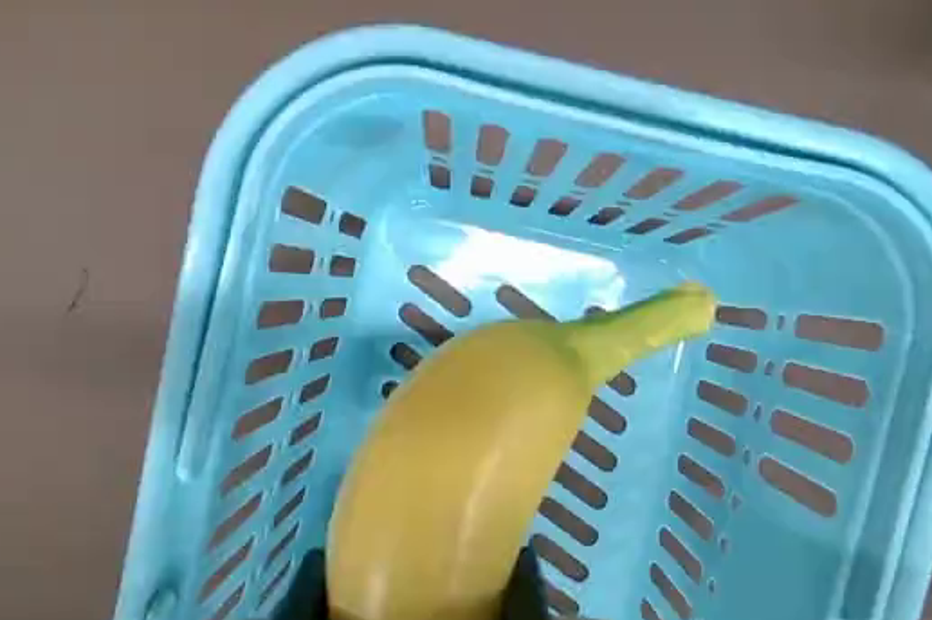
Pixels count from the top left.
How far are the tips of the gripper jaws from the yellow banana seen at 458,469? Answer in a sentence.
The distance from the fingertips to the yellow banana seen at 458,469 is 1.5in.

Where does the blue basket seen at 572,69 sit laterally compared with the fingertips? Answer in a sentence.
The lateral offset of the blue basket seen at 572,69 from the gripper fingertips is 1.3in to the right.

What is the up/down distance the TCP must travel in the tool frame to align with the blue basket seen at 572,69? Answer in a sentence.
On the wrist cam picture, the blue basket seen at 572,69 is away from where the fingers aim, vertically, by 4.5in up.

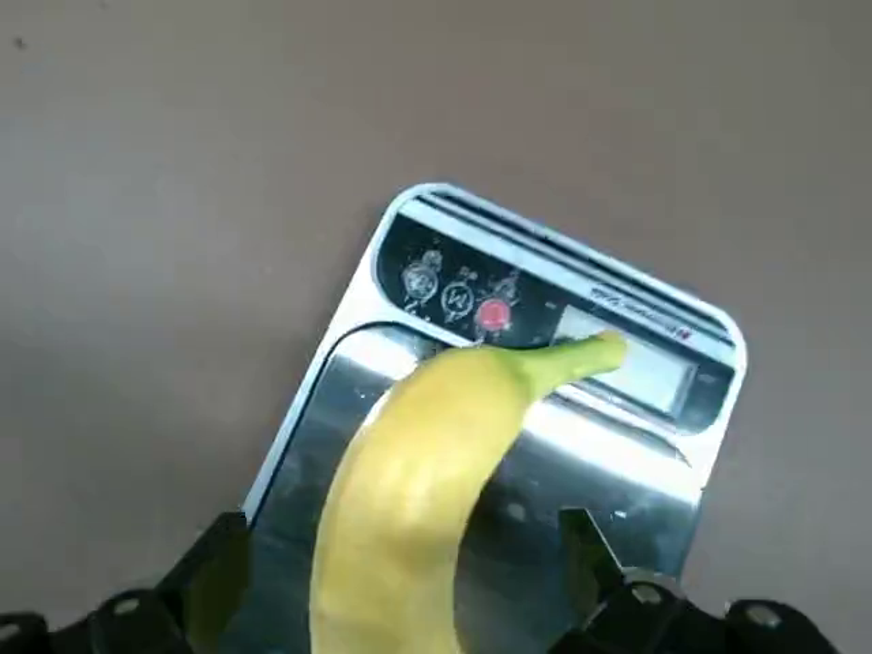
How far are the tips of the gripper jaws from the scale seen at 572,327? Answer in a sentence.
The distance from the fingertips to the scale seen at 572,327 is 3.6in.

Where does the yellow banana seen at 424,478 sit laterally compared with the fingertips? Answer in a sentence.
The lateral offset of the yellow banana seen at 424,478 from the gripper fingertips is 0.2in to the right.

What is the up/down distance the TCP must travel in the tool frame to align with the yellow banana seen at 424,478? Answer in a sentence.
On the wrist cam picture, the yellow banana seen at 424,478 is away from where the fingers aim, vertically, by 0.7in up.

